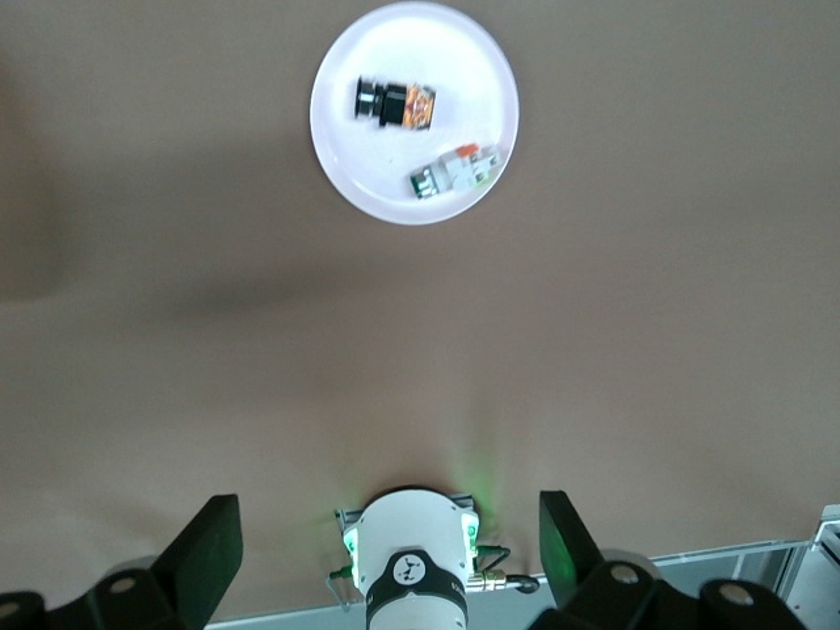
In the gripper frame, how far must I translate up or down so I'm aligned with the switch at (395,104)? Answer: up 8 in
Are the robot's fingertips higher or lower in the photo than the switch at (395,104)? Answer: lower
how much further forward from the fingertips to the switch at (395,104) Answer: 12 in
